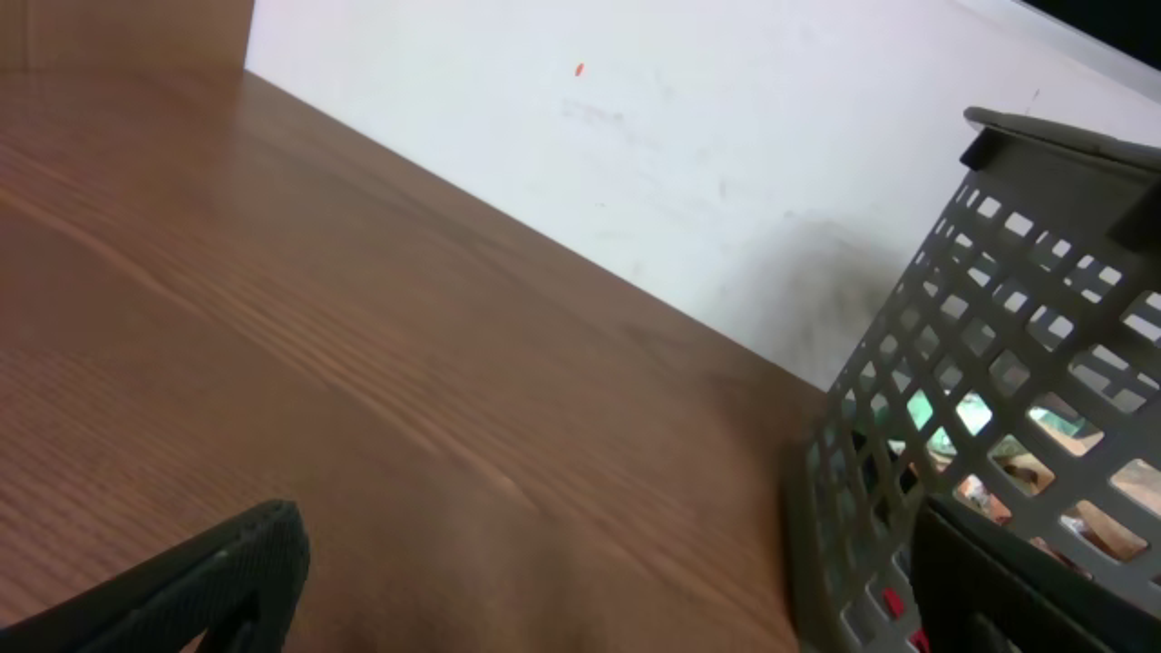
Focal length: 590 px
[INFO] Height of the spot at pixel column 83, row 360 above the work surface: 0 mm
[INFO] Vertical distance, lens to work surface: 245 mm
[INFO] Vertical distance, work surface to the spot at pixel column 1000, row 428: 172 mm
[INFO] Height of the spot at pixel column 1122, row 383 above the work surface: 213 mm
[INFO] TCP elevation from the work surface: 174 mm
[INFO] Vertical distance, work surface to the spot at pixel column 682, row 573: 0 mm
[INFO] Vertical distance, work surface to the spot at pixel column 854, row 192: 188 mm
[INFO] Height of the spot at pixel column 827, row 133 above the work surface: 221 mm
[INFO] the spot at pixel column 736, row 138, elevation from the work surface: 180 mm
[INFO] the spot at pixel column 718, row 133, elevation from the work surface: 176 mm
